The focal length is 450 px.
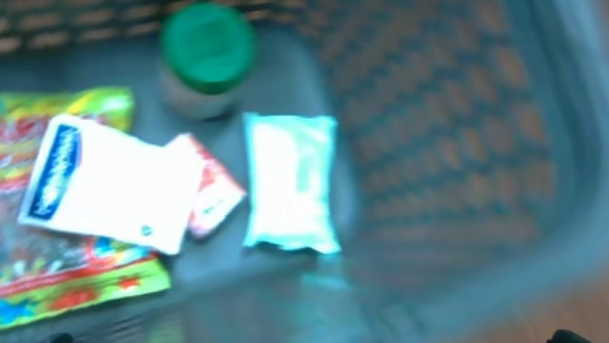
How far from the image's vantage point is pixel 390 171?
1.268ft

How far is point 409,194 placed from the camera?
14.28 inches

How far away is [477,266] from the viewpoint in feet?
0.683

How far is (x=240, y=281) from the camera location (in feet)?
1.220

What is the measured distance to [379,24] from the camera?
0.358 meters

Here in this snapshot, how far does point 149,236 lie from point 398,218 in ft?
0.650

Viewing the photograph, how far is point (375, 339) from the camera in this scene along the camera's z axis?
0.531 ft

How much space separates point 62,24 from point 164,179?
0.466ft

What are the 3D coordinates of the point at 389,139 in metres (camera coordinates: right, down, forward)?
(0.072, -0.027, 0.381)

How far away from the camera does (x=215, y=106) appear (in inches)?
15.23

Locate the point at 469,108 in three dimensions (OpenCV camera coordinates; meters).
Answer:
(0.109, -0.042, 0.296)

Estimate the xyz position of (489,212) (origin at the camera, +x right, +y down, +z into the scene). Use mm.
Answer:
(115, 26, 274)

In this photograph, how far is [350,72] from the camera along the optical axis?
41.1cm

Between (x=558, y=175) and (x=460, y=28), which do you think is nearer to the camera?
(x=558, y=175)

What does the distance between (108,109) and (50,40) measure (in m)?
0.068

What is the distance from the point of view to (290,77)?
44.8 cm

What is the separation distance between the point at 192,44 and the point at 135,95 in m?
0.093

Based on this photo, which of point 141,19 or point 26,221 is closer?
point 26,221

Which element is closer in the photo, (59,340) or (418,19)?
(59,340)

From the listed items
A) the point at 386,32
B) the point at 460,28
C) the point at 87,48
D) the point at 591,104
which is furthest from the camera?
the point at 87,48

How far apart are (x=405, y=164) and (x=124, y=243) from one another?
0.230 m

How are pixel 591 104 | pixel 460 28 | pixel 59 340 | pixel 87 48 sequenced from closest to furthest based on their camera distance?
pixel 59 340
pixel 591 104
pixel 460 28
pixel 87 48

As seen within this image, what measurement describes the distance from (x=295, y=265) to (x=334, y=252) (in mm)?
36
